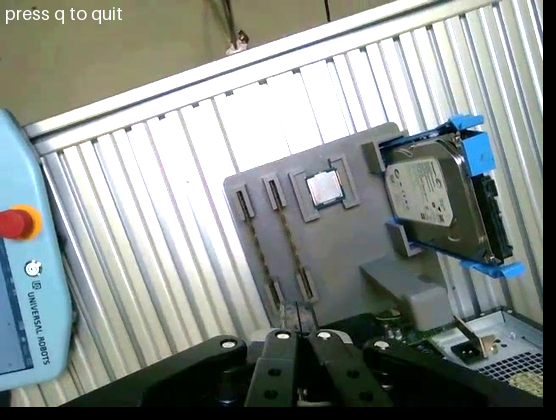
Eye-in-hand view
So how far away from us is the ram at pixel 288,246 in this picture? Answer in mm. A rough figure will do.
377mm.
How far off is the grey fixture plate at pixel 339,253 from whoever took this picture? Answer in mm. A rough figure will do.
380mm.
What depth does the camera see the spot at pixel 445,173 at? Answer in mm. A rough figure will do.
252mm.
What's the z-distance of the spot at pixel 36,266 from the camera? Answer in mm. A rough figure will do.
345mm.
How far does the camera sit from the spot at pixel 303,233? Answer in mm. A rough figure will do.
376mm.
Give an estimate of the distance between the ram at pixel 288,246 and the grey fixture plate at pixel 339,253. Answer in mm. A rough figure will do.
59mm.
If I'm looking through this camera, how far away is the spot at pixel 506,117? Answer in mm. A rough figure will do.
384mm.
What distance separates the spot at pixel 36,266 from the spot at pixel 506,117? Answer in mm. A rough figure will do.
544mm.
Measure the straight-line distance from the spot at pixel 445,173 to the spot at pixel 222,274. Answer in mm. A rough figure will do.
252mm.
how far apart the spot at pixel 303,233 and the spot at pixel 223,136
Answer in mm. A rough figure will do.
141mm.
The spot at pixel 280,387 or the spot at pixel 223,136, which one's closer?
The spot at pixel 280,387.
